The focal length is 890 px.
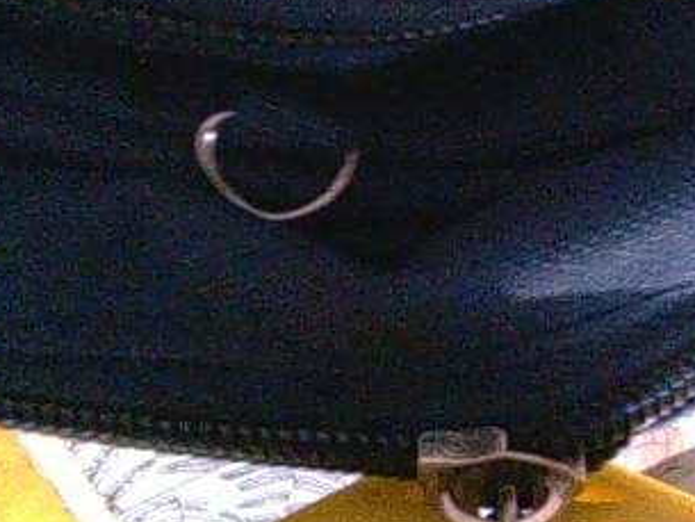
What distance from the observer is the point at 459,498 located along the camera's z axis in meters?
0.081

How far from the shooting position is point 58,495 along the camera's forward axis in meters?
0.186

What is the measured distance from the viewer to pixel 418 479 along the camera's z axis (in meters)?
0.087

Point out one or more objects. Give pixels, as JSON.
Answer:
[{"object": "small metal ring", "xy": [276, 167]}]

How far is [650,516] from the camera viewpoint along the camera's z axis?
0.075 meters

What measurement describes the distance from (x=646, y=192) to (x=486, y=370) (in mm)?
25

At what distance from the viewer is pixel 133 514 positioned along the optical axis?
205 mm

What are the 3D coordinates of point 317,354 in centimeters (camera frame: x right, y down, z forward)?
(-0.3, 1.0, 9.7)

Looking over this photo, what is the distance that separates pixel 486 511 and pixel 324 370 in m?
0.025

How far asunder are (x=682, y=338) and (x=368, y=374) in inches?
1.31

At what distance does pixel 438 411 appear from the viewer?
3.63 inches

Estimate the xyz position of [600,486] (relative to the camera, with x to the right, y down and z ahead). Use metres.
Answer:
(0.023, 0.021, 0.082)

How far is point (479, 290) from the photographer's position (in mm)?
91

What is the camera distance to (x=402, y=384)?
94mm
